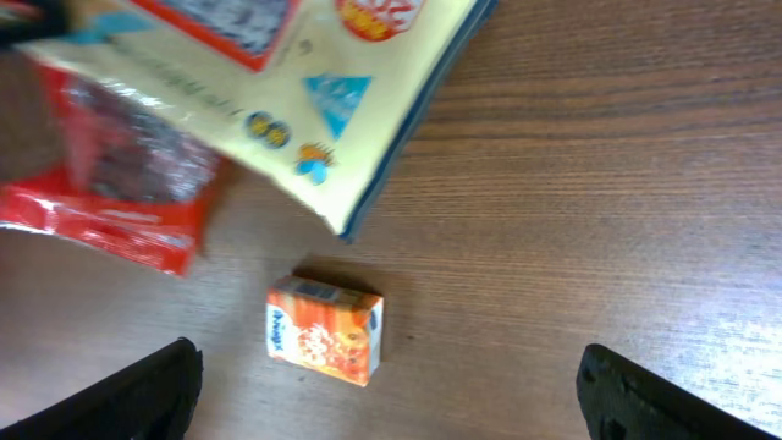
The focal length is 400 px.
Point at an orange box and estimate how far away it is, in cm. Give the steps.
Pixel: (325, 330)
Edge pixels: (265, 312), (381, 341)
Apparent span = √((381 − 265)² + (341 − 312)²) = 120 px
True span ≈ 7.8 cm
Depth = focal length × true span / apparent span = 400 × 7.8 / 120 = 26.0 cm
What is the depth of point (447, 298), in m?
0.240
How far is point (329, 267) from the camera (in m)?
0.266
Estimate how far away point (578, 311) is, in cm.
21.4
